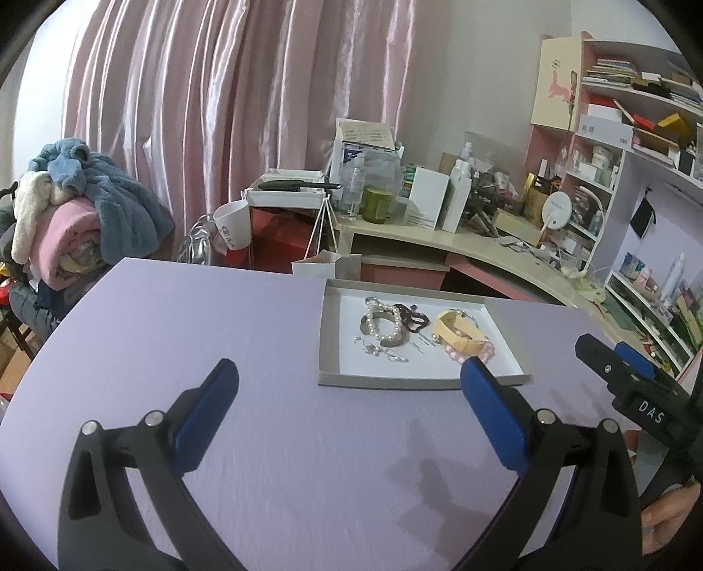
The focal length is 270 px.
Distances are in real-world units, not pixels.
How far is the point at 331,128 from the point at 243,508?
111.7 cm

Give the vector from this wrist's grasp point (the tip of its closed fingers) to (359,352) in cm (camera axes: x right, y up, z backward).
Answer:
(1.2, -5.1, -21.5)

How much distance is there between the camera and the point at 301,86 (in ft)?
2.516

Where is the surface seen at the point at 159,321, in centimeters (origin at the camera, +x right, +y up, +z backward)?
(-27.9, -5.0, -32.2)

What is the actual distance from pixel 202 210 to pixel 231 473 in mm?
1063

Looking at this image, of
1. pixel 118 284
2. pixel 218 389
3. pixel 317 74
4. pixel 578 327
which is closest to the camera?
pixel 218 389

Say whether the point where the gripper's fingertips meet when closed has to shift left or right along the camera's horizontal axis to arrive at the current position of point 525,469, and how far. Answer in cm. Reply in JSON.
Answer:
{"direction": "right", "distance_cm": 5.0}

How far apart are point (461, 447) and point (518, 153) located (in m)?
1.324

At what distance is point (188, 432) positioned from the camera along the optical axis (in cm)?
6.3

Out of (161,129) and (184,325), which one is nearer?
(184,325)

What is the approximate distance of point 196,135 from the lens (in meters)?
0.792

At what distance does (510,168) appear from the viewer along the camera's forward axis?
3.368 feet

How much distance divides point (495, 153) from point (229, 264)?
1184 mm

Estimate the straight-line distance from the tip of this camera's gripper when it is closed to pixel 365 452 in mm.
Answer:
163

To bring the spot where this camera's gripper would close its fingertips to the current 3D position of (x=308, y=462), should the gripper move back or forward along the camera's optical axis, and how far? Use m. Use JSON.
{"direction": "forward", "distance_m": 0.083}

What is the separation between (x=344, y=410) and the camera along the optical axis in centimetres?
27.2

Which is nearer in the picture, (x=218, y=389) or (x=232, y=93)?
(x=218, y=389)

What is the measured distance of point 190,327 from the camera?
329mm

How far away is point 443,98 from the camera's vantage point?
88.7 cm

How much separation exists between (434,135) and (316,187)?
25.41 inches

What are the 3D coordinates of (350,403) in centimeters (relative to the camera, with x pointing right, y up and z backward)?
(0.0, -12.9, -27.9)

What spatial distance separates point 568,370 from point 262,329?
52.5 cm

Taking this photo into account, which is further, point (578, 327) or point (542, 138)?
point (542, 138)

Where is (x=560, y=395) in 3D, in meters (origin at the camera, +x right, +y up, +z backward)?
(0.334, -0.173, -0.306)

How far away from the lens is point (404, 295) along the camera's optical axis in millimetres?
456

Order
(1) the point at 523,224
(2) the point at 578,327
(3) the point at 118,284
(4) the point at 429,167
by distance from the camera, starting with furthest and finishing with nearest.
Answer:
1. (4) the point at 429,167
2. (1) the point at 523,224
3. (2) the point at 578,327
4. (3) the point at 118,284

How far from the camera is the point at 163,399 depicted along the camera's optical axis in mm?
228
